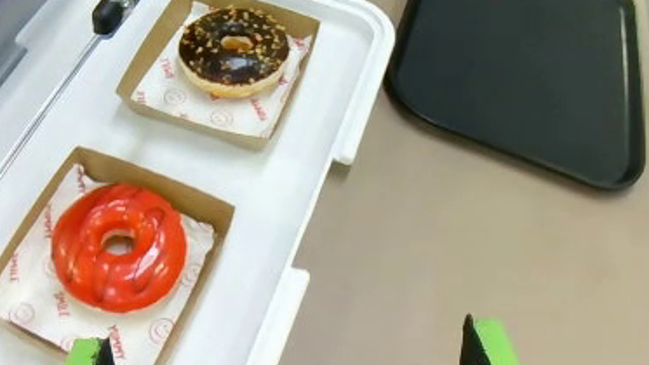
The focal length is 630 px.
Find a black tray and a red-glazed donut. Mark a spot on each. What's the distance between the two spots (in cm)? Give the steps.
Black tray: at (515, 49), depth ≈ 58.9 cm
Red-glazed donut: at (110, 282), depth ≈ 39.5 cm
Difference in the image plane ≈ 40.7 cm
Depth difference = 58.9 − 39.5 = 19.4 cm
Straight-line distance = √(difference in the image plane² + depth difference²) = √(40.7² + 19.4²) = 45.1 cm
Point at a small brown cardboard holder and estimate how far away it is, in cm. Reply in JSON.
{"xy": [103, 169], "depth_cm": 45.5}
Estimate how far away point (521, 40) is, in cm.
59.7
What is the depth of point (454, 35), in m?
0.593
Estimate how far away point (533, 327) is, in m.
0.433
